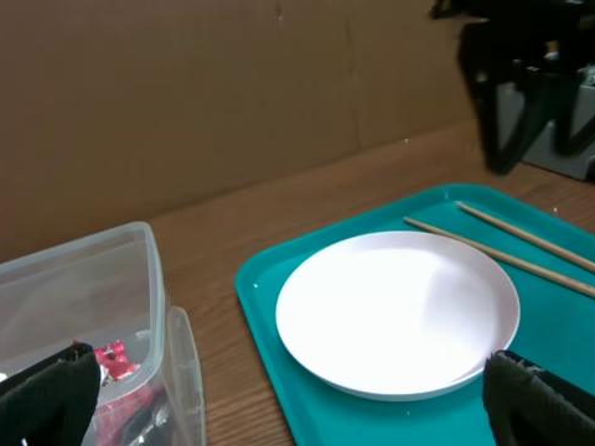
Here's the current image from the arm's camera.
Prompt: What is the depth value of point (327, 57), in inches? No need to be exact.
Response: 23

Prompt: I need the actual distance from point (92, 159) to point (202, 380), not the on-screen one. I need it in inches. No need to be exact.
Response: 15

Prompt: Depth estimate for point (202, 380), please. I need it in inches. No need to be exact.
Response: 12

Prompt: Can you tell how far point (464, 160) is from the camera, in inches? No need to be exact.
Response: 22

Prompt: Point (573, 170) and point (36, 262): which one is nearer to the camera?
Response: point (36, 262)

